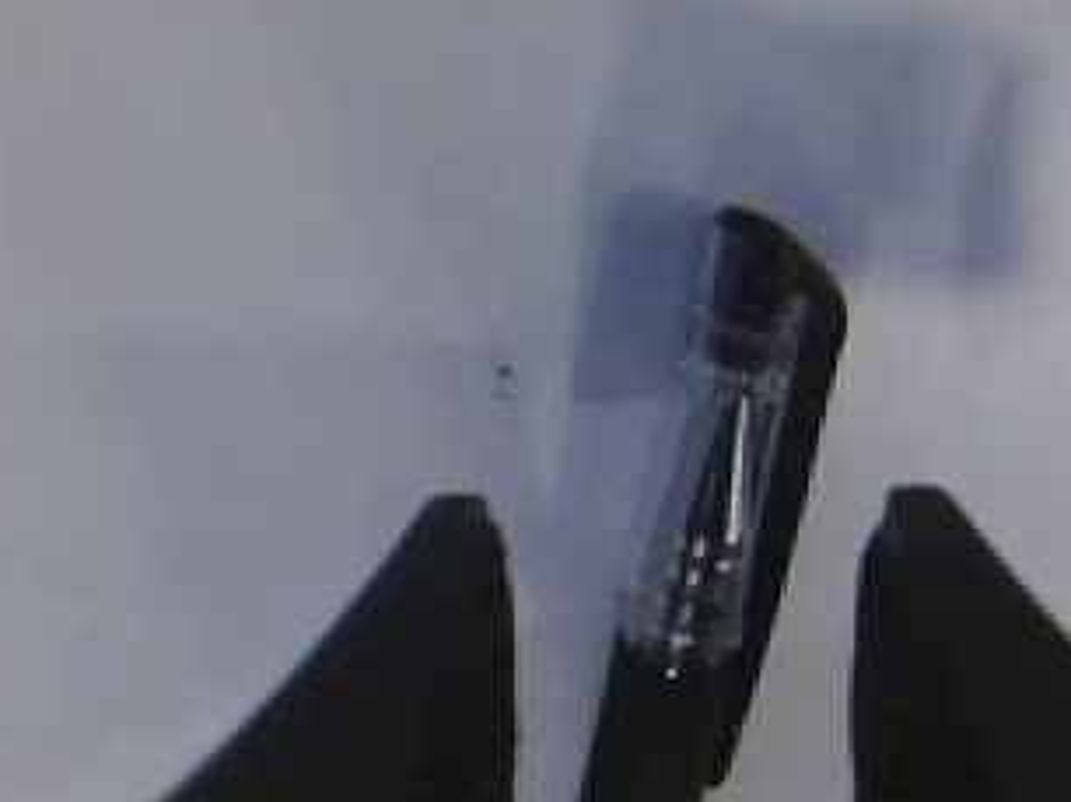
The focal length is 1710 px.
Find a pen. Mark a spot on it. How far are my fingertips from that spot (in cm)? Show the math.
Where the fingertips would meet: at (676, 541), depth ≈ 12.1 cm
Pen: at (740, 393), depth ≈ 13.5 cm
Ahead = object depth - fingertip depth = 13.5 - 12.1 = 1.4 cm
Right of the fingertips ≈ 0.5 cm
Down from the fingertips ≈ -0.9 cm
Total distance = √(ahead² + right² + down²) = √(1.4² + 0.5² + (-0.9)²) = 1.7 cm
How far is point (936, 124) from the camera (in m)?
0.140
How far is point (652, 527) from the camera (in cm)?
14.2
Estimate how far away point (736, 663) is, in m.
0.140
